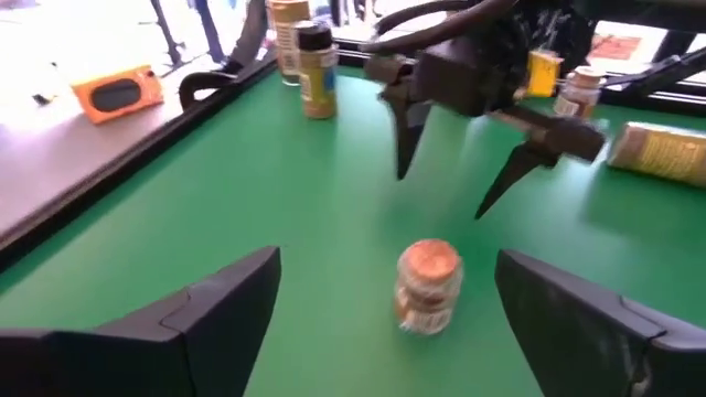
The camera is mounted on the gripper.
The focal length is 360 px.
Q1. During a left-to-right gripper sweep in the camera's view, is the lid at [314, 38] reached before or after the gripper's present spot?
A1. before

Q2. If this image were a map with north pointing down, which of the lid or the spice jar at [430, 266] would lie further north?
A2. the spice jar

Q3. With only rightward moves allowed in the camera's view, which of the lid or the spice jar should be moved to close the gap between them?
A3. the lid

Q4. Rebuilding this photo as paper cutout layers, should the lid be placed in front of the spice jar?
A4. no

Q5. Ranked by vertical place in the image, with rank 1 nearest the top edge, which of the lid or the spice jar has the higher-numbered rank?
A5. the spice jar

